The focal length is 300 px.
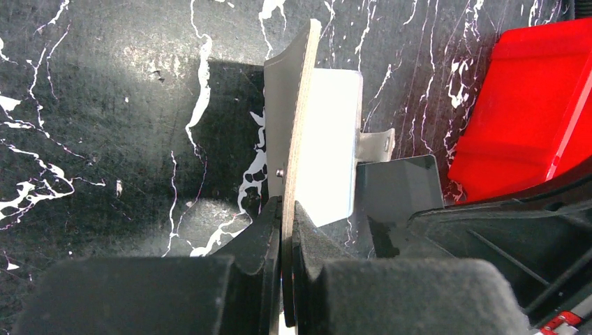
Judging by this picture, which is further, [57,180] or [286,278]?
[57,180]

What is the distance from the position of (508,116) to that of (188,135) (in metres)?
0.26

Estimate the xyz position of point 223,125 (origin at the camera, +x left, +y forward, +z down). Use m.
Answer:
(0.038, 0.172, -0.025)

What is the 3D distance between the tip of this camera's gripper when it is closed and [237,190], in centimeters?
4.7

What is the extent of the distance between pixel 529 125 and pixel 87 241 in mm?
311

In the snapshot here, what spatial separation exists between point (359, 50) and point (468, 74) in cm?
13.1

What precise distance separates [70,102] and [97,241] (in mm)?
70

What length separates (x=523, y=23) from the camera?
11.55 inches

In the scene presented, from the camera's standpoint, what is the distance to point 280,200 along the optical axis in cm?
14.1

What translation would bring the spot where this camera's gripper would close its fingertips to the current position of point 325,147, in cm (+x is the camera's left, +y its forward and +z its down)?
(-2.3, 3.1, -3.1)

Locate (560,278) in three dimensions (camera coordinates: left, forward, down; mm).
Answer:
(-145, 160, 58)

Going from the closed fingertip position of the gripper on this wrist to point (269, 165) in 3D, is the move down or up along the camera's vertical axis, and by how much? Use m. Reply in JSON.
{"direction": "up", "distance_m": 0.021}

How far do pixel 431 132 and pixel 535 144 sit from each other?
0.07m

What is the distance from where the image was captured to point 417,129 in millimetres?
252

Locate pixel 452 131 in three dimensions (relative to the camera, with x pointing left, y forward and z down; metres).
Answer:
(-0.150, 0.276, -0.036)

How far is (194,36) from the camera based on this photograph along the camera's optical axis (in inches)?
6.05

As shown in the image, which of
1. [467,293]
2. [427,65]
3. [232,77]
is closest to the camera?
[467,293]

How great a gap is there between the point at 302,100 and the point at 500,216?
0.15 m

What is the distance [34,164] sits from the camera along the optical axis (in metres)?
0.13

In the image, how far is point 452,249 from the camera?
0.646 feet

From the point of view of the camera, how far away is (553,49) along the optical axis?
0.23 metres

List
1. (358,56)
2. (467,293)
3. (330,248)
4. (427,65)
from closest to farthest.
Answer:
1. (467,293)
2. (330,248)
3. (358,56)
4. (427,65)

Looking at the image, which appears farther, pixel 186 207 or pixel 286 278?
pixel 186 207

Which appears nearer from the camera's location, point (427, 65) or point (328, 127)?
point (328, 127)

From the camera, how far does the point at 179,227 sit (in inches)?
6.79

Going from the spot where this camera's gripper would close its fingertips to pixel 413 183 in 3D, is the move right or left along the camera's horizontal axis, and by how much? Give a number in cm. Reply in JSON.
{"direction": "right", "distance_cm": 9.1}

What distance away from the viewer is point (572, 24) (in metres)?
0.23
